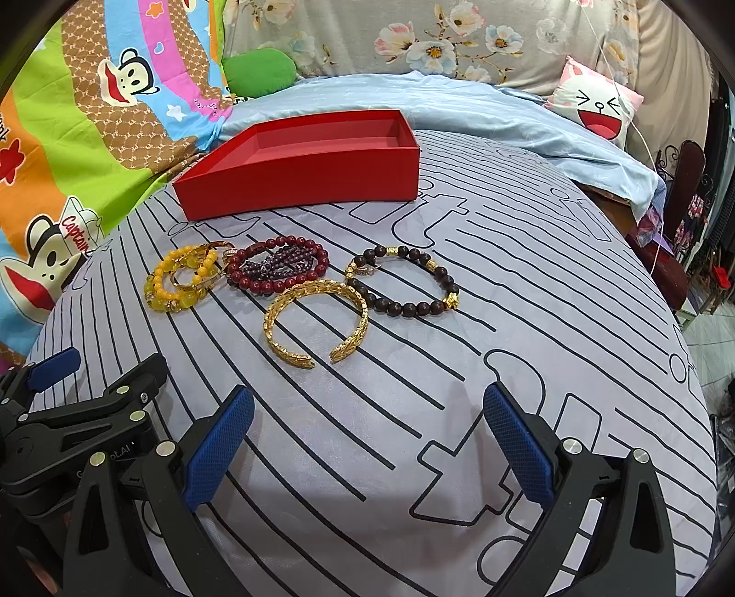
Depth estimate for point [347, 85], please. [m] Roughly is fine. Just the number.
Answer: 0.79
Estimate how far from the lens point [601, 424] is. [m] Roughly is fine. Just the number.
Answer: 0.10
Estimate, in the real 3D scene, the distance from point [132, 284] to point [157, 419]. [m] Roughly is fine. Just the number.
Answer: 0.15
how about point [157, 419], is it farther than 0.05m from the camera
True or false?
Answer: True.
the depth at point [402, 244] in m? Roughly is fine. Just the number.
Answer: 0.20
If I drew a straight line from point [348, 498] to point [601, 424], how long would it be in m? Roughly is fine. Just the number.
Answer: 0.13
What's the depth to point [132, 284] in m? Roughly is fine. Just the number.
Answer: 0.20
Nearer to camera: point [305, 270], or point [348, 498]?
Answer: point [348, 498]
